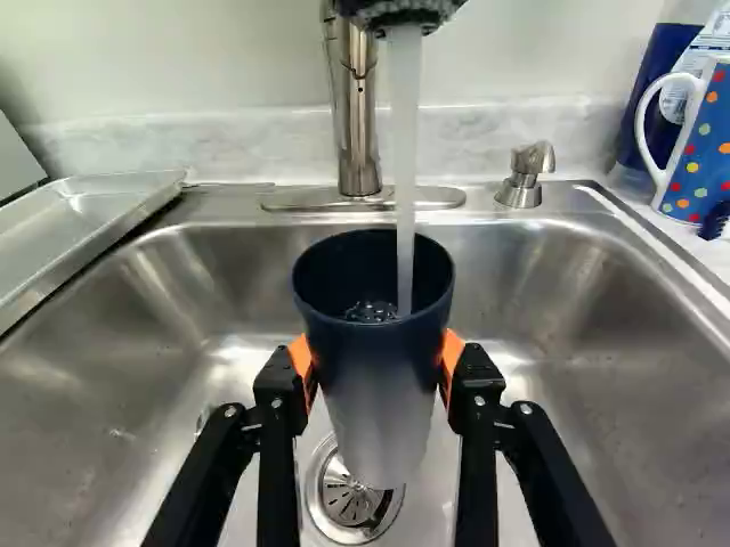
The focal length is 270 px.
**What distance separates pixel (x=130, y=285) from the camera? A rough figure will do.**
about 31 centimeters

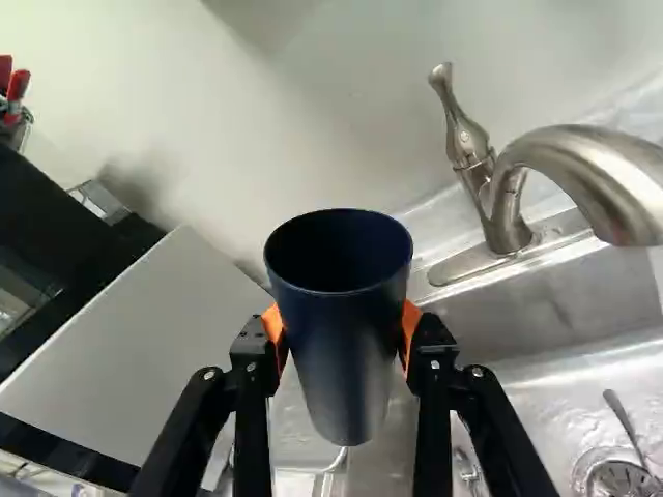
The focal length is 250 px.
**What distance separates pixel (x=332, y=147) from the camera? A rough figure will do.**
about 43 centimeters

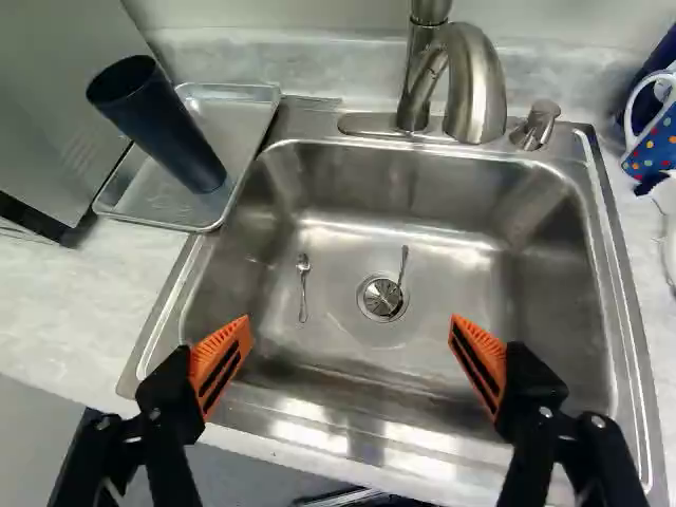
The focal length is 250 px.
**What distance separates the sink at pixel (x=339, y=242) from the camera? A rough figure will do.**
about 61 centimeters

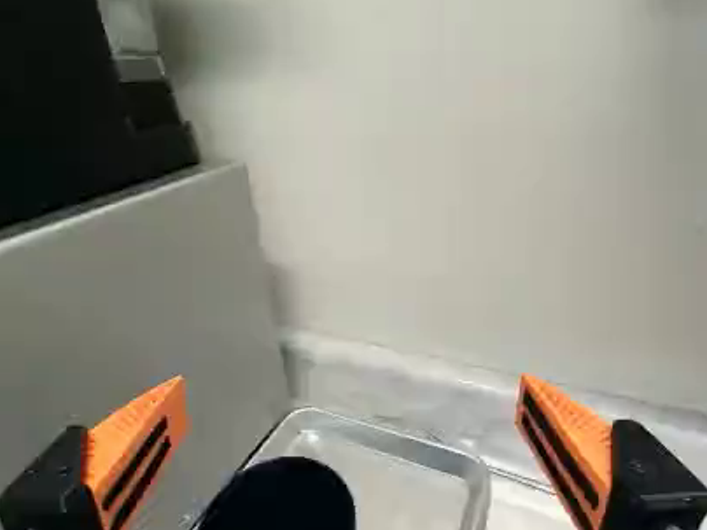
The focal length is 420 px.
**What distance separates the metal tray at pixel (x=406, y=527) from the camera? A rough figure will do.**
about 38 centimeters

